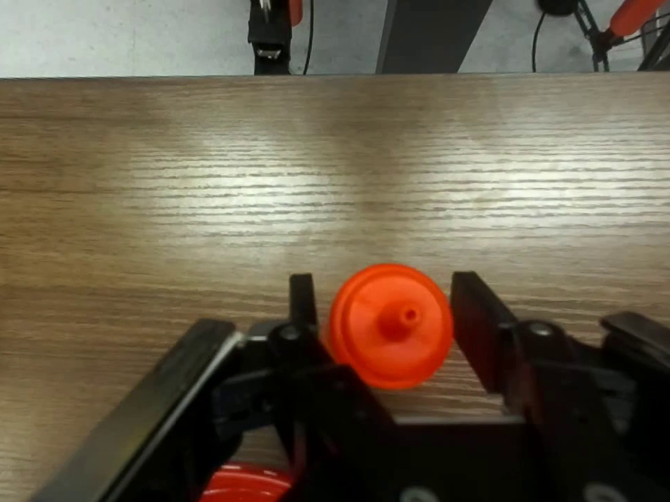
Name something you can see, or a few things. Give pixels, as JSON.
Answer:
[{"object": "red sauce bottle", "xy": [385, 342]}]

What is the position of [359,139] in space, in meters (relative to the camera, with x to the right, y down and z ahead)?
(0.012, -0.056, 0.255)

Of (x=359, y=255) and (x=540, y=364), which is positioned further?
(x=359, y=255)

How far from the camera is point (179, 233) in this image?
0.793 ft

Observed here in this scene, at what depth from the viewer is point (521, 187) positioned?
0.252 meters

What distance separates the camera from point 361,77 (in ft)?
0.838

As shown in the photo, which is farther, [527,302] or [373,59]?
[373,59]

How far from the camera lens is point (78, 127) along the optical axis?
251 mm

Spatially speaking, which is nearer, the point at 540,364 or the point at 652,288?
the point at 540,364

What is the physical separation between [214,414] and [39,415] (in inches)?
7.05

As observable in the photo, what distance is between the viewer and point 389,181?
25.2cm

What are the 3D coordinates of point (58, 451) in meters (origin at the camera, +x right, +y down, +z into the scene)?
(-0.125, 0.091, 0.223)

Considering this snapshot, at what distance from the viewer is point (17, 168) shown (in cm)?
24.5

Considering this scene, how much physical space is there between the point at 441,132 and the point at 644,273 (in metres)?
0.114

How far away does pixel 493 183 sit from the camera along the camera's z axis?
25.2 cm

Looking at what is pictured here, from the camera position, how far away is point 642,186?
254 mm

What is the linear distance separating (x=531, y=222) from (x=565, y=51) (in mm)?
884

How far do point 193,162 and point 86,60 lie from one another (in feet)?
3.046
